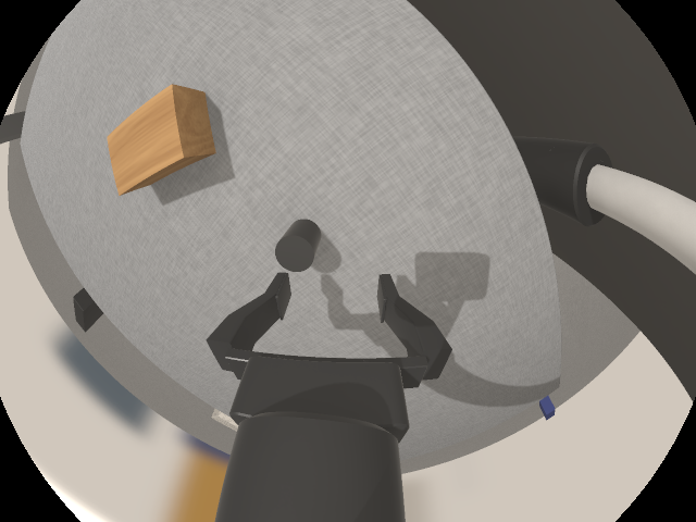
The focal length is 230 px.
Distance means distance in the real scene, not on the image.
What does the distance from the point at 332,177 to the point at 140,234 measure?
225 millimetres

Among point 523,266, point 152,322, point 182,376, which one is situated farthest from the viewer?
point 182,376

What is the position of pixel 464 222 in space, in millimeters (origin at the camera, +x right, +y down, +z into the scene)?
(98, -32, 177)

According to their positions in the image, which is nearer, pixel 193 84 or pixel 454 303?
pixel 193 84

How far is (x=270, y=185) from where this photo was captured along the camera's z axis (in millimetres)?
168

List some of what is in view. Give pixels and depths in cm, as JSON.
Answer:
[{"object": "block", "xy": [161, 138], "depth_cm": 10.8}, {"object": "cylinder", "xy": [298, 246], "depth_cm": 15.1}]

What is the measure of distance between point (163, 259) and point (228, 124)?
163 millimetres

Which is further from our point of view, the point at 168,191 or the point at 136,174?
the point at 168,191

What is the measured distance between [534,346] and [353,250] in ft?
1.03

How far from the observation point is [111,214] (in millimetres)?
175

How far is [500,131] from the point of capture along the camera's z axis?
13.9cm

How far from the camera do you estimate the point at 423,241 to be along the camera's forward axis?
18.6 cm

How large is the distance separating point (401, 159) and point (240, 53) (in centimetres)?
15.6

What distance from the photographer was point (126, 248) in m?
0.20

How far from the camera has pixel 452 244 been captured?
18.6cm

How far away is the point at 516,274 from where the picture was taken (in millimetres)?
199

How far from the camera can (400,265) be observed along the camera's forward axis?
197 mm

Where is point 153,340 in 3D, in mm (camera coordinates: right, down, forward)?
(-319, 131, 272)
